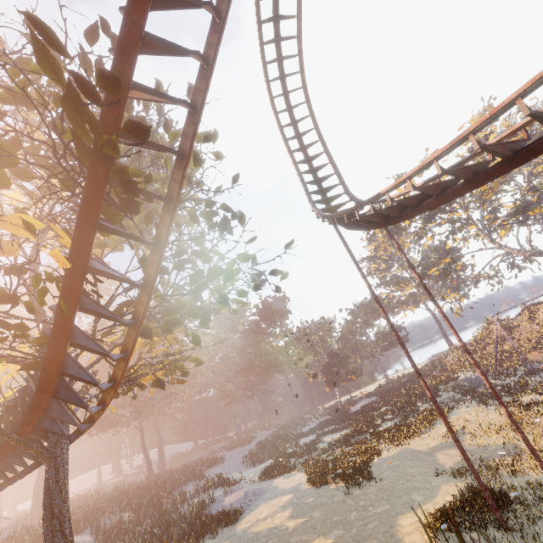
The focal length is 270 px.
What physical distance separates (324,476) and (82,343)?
57.2 feet

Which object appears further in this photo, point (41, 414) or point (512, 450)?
point (512, 450)

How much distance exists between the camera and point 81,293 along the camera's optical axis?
20.1 feet

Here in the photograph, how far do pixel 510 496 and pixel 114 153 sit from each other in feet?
48.7

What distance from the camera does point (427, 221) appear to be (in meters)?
33.6

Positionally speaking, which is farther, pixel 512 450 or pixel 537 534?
pixel 512 450

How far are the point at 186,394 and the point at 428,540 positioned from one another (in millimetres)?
69340

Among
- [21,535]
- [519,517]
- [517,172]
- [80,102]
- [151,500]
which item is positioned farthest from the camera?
[517,172]

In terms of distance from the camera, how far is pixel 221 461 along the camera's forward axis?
4384 centimetres

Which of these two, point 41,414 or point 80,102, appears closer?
point 80,102

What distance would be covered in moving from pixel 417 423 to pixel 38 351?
24.9 metres

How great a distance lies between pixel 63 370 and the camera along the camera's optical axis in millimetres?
6215

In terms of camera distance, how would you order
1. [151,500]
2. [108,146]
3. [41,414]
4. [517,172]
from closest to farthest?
[108,146] < [41,414] < [151,500] < [517,172]

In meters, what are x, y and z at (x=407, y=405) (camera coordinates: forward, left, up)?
(27.14, -13.61, -13.44)

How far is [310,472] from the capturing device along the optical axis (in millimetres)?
19656

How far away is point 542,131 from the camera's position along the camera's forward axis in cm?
3972

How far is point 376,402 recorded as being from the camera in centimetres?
3816

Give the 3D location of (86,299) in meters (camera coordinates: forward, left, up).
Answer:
(5.96, 4.07, -0.62)

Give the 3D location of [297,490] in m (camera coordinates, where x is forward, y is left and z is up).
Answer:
(17.66, -1.68, -14.26)

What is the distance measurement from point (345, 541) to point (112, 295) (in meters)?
12.7

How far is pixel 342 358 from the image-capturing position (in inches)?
1860

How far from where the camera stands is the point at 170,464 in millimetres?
61625

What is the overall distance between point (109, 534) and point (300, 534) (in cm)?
1822
